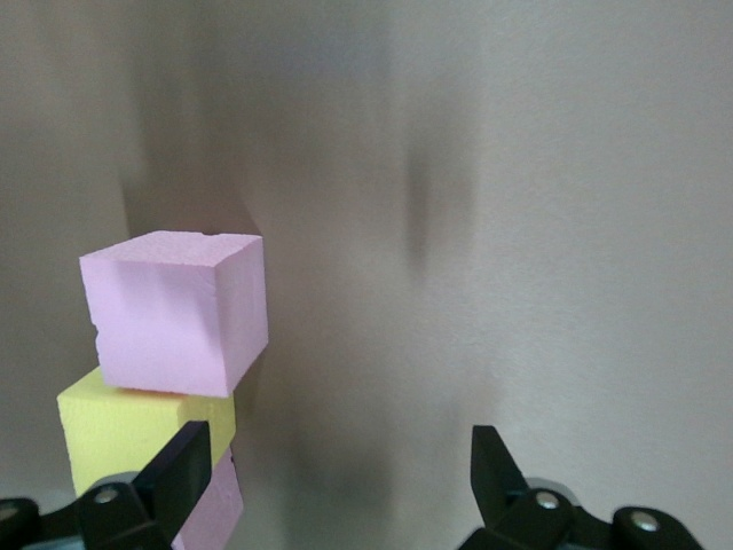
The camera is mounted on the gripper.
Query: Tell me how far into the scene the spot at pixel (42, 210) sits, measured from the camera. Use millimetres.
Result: 239 mm
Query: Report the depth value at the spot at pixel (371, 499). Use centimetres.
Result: 27.5 cm
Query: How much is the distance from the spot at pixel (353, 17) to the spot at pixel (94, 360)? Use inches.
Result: 9.4 in
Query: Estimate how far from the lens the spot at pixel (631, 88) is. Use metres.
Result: 0.192 m
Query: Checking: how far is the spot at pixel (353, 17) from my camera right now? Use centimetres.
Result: 19.5 cm
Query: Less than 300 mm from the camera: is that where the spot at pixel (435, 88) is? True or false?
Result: true
